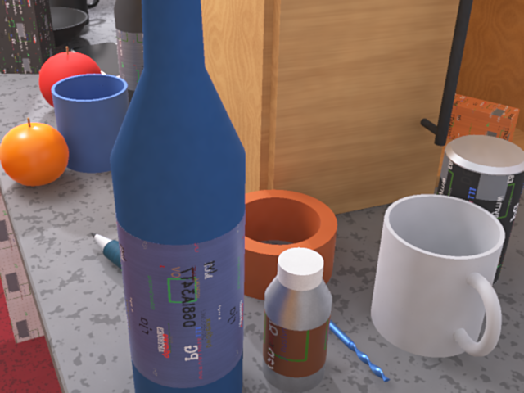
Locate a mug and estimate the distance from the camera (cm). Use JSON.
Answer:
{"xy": [436, 286], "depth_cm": 46.0}

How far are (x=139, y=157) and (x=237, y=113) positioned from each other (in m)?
0.318

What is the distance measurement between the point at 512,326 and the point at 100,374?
32.6 centimetres

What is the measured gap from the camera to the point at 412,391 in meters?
0.464

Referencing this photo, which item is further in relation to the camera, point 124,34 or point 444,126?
point 124,34

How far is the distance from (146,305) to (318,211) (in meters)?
0.235

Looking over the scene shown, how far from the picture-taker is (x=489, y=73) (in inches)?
33.60

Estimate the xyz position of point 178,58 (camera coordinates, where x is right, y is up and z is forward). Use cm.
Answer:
(-4.1, 6.9, 32.3)

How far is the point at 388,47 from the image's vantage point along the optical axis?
1.917ft

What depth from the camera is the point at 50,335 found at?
503 millimetres

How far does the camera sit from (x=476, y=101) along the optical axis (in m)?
0.781

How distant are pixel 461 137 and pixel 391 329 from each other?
0.563ft

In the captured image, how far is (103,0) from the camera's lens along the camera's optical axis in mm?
1362

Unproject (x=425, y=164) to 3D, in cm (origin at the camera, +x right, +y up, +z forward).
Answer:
(16.9, 3.3, 67.3)

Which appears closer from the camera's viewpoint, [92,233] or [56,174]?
[92,233]

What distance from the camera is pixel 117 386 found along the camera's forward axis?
461 mm

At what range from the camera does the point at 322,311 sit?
43.0cm

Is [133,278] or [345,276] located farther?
[345,276]
